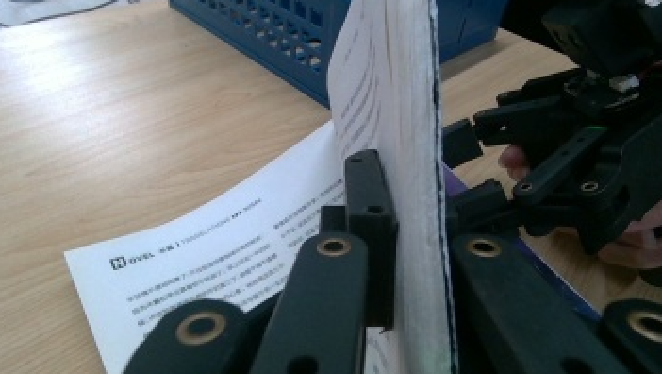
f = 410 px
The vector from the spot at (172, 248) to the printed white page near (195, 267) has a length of 2 centimeters.
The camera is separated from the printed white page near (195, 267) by 21 centimeters.
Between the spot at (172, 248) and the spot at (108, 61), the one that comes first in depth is the spot at (172, 248).
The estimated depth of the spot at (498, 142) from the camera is 22 centimeters.
